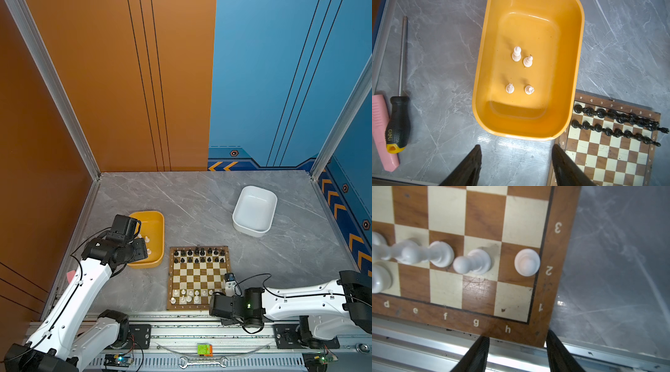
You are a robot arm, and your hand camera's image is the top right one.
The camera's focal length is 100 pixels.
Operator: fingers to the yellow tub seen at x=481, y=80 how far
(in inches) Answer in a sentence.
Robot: The gap between the jaw tips and the yellow tub seen at x=481, y=80 is about 4.9 in.
